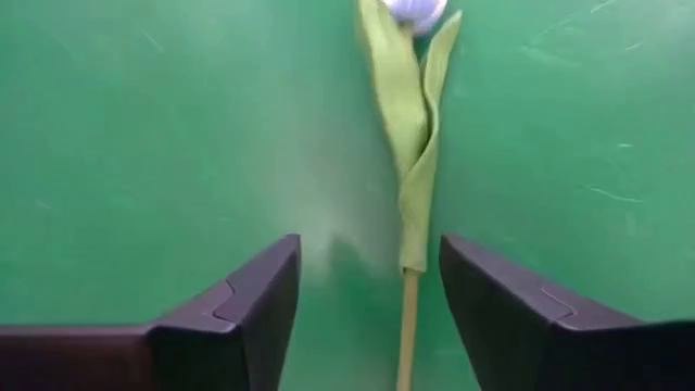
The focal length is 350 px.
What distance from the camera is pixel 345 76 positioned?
150 millimetres

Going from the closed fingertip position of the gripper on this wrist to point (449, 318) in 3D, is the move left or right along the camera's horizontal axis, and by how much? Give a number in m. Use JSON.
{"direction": "right", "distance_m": 0.026}

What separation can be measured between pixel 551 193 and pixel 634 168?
1.18 inches

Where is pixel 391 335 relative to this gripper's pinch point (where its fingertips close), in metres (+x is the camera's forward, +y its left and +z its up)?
(0.018, -0.006, -0.033)

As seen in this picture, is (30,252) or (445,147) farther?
(30,252)

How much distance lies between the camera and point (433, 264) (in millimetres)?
128

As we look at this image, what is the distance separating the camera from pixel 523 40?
140 millimetres

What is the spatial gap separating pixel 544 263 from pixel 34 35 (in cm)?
26.7

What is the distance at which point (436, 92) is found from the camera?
5.32 inches

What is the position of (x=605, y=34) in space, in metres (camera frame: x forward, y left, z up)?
(0.135, -0.101, 0.061)

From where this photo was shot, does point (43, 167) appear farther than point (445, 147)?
Yes

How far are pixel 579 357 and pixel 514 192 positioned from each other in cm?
8.4

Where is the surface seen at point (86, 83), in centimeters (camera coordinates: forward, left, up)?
(17.3, 12.9, 5.4)

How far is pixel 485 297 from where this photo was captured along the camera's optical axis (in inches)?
3.17

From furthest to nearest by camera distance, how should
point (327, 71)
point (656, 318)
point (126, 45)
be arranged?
point (126, 45), point (327, 71), point (656, 318)

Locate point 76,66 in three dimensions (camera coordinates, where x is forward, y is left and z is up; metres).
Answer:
(0.176, 0.136, 0.063)

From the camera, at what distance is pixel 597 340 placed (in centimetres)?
5.1

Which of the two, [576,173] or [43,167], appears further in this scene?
[43,167]

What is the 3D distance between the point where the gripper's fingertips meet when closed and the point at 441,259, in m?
0.019

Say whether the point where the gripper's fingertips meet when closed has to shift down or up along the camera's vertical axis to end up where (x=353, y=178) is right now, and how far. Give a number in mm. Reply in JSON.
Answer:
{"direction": "up", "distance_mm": 24}

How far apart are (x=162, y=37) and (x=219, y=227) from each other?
0.101 metres

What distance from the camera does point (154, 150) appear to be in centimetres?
15.9

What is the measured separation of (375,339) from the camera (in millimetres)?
128

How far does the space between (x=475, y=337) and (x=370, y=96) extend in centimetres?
9.9

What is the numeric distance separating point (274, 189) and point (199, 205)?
0.034m

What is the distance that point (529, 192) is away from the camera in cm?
12.9

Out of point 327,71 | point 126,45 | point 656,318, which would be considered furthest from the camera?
point 126,45
